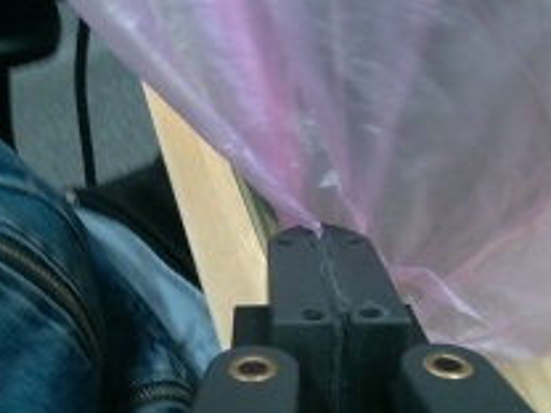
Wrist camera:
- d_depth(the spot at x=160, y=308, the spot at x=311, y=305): 0.244m
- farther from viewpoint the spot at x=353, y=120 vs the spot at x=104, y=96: the spot at x=104, y=96
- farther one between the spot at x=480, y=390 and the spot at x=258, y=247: the spot at x=258, y=247
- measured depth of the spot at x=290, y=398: 0.064m
